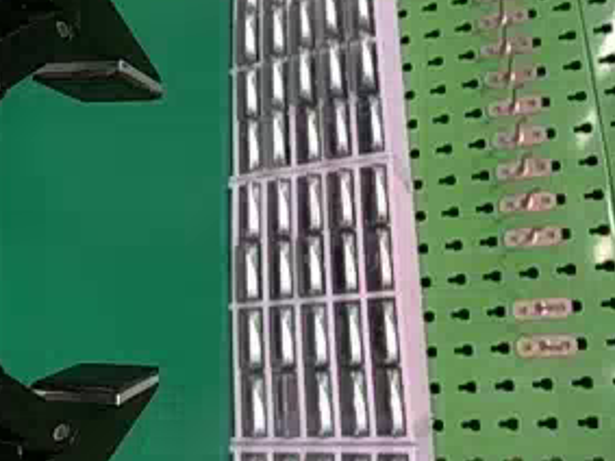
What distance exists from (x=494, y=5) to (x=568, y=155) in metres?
0.27

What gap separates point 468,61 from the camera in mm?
708

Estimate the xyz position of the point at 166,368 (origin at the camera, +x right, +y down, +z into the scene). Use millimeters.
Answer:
(-145, 145, 512)

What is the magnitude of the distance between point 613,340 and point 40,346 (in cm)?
63.5

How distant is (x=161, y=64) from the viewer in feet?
1.85

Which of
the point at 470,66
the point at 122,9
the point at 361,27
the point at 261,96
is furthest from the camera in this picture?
the point at 470,66

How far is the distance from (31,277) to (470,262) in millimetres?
516

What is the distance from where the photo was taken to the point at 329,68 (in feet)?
1.97

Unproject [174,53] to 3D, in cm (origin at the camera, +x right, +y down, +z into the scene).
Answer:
(-15.7, -21.3, 58.8)

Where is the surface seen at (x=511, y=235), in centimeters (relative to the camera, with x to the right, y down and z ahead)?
(29.0, 0.8, 63.5)

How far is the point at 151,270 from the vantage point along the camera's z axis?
0.51 meters

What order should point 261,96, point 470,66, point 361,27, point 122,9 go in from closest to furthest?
1. point 122,9
2. point 361,27
3. point 261,96
4. point 470,66

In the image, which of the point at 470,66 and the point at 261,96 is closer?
the point at 261,96

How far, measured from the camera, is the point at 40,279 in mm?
413

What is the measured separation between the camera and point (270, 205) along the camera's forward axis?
615 millimetres

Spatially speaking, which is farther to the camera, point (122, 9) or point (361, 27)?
point (361, 27)

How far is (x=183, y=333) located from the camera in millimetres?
542

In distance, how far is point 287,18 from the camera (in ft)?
2.14

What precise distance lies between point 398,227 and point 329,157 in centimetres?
12.5

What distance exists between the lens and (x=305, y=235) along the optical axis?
1.929 feet

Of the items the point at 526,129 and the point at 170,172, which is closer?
the point at 170,172

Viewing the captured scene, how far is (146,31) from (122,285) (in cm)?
28.5

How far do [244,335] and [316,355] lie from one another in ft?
0.32
